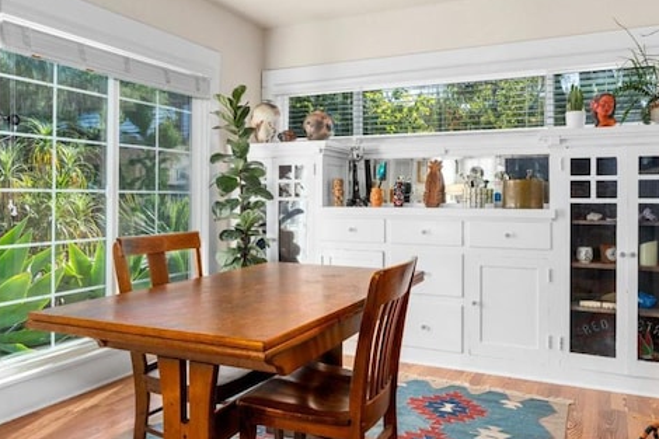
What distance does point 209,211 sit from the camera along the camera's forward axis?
13.7ft

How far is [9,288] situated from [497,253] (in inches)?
113

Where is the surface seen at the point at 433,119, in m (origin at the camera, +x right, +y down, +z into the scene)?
(0.81, -0.77, 4.11)

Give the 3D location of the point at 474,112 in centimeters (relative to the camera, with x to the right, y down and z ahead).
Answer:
(108, -80, 396)

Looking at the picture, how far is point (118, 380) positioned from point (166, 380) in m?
2.19

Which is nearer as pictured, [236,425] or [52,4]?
[236,425]

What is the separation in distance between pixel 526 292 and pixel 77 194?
2.85 m

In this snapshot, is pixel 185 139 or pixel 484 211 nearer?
pixel 484 211

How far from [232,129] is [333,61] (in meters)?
1.08

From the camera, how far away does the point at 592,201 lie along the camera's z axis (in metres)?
3.26

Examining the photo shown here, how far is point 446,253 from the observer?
11.9 ft

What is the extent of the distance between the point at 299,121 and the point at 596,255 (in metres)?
2.58

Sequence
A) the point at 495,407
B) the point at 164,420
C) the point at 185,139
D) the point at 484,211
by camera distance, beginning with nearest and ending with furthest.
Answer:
the point at 164,420 < the point at 495,407 < the point at 484,211 < the point at 185,139

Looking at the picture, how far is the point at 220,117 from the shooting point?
4069 millimetres

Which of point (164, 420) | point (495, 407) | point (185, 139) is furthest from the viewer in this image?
point (185, 139)

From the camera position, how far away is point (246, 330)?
135cm

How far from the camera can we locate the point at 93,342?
3419mm

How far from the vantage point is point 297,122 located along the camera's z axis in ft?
15.3

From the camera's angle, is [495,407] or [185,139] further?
[185,139]

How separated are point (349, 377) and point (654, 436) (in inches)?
52.8

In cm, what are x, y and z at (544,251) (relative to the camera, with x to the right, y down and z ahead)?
(136, 20, 336)

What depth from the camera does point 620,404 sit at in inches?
117

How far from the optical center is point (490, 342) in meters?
3.52
